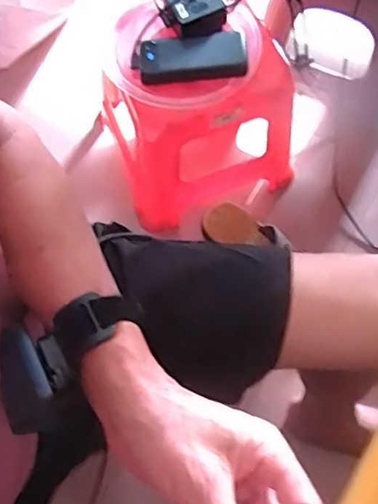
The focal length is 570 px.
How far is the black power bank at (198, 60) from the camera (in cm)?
83.2
